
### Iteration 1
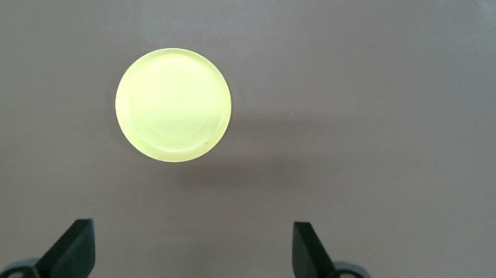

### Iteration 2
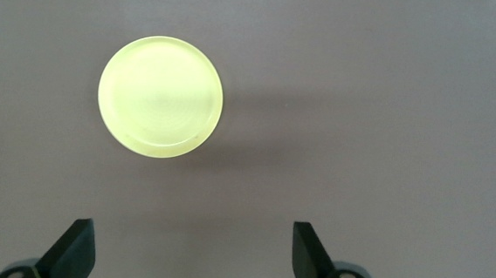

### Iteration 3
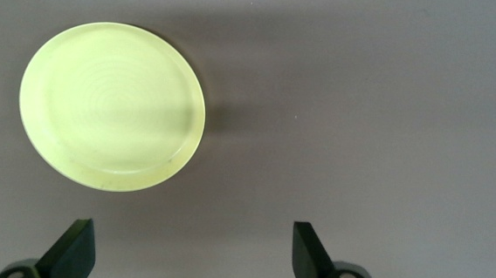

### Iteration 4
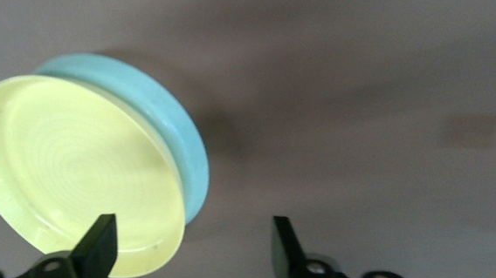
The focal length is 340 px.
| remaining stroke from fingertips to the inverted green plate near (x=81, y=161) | 94 mm |
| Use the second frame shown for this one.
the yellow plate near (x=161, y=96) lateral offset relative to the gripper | Left: 73 mm |
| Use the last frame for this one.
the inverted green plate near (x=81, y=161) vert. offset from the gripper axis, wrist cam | Up: 7 mm |
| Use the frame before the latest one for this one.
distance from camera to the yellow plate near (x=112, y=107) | 358 mm |
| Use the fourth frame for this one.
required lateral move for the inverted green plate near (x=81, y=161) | Left |
